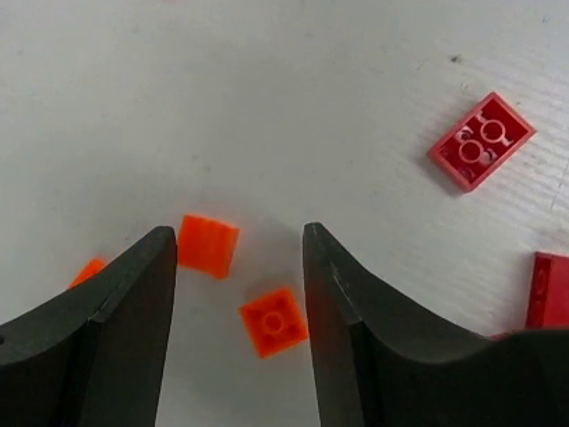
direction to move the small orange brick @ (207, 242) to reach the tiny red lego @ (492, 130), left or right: right
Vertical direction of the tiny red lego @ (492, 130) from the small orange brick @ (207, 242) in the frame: up
